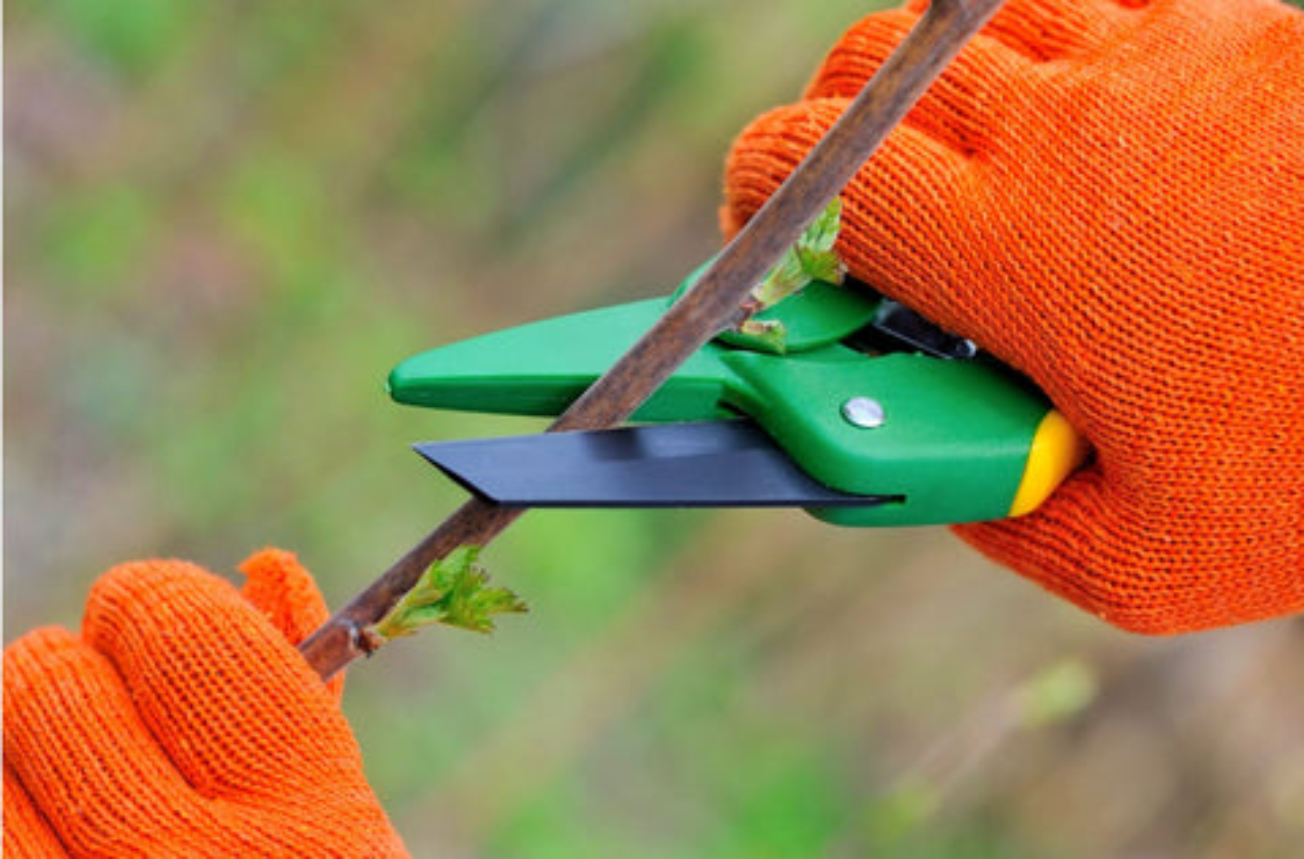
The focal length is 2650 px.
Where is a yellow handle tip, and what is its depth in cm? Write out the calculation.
Position in the image: (1049, 463)
Edges: (1020, 515), (1066, 419)
Size in the image = √((1066 - 1020)² + (515 - 419)²) = 106 px
Physical size ≈ 1.7 cm
Depth = focal length · physical size / size in the image = 2650 · 1.7 / 106 = 42.5 cm
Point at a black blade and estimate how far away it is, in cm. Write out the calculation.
Position in the image: (639, 471)
Edges: (417, 449), (895, 498)
Size in the image = √((895 - 417)² + (498 - 449)²) = 481 px
Physical size ≈ 7.1 cm
Depth = focal length · physical size / size in the image = 2650 · 7.1 / 481 = 39.1 cm
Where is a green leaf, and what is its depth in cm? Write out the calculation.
Position in the image: (452, 599)
Edges: (376, 626), (514, 593)
Size in the image = √((514 - 376)² + (626 - 593)²) = 142 px
Physical size ≈ 2.1 cm
Depth = focal length · physical size / size in the image = 2650 · 2.1 / 142 = 39.2 cm
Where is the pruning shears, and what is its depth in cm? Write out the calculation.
Position in the image: (759, 414)
Edges: (389, 392), (1085, 447)
Size in the image = √((1085 - 389)² + (447 - 392)²) = 698 px
Physical size ≈ 10.9 cm
Depth = focal length · physical size / size in the image = 2650 · 10.9 / 698 = 41.4 cm
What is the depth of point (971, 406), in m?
0.423
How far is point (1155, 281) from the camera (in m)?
0.410
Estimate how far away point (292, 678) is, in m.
0.398
